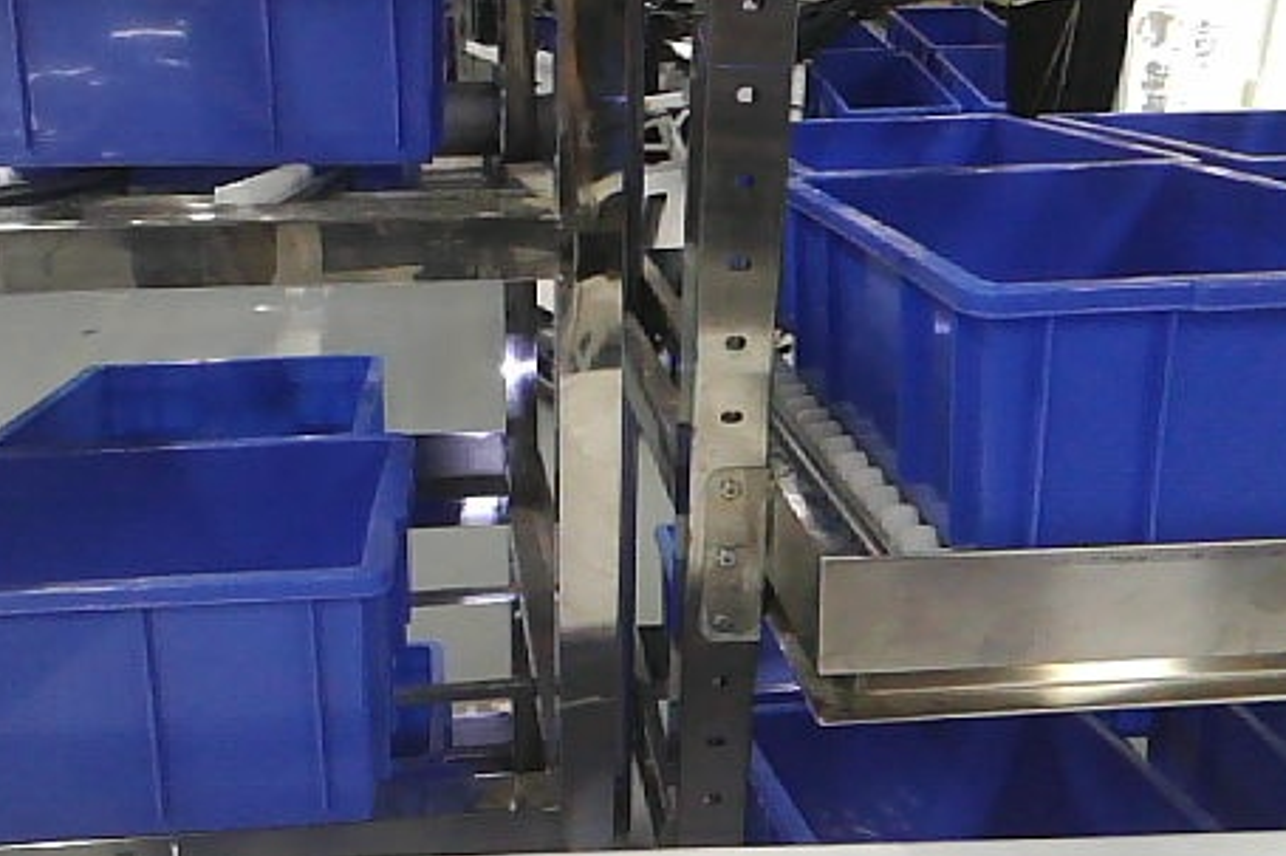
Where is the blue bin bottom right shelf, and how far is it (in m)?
(1267, 764), 1.290 m
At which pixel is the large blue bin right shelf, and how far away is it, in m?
(1103, 346), 0.748 m
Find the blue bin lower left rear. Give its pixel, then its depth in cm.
(199, 399), 156.7 cm
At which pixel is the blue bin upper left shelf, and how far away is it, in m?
(80, 57), 1.111 m
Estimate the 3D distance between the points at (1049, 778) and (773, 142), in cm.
90.1
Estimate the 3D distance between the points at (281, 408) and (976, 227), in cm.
80.8
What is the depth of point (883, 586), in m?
0.756
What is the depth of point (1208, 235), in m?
1.119
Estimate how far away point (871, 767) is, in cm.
140.3
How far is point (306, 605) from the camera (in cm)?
84.1
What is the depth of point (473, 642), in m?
2.265
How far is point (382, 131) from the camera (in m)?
1.135
